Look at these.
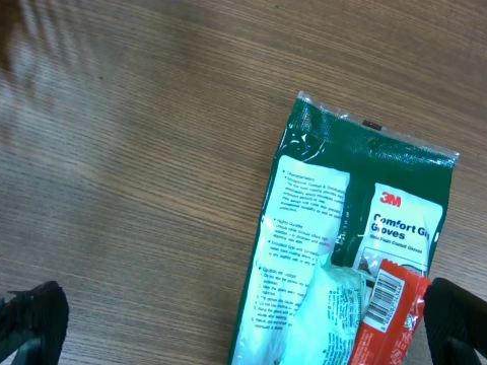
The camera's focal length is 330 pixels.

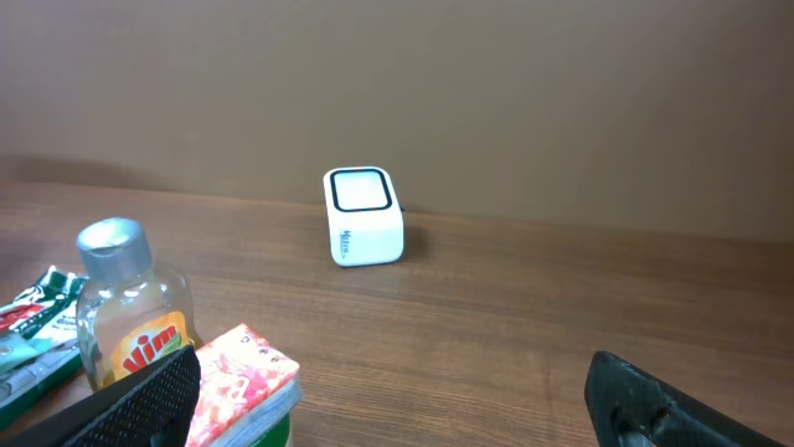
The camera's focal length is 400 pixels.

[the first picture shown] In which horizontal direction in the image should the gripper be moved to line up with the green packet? Right
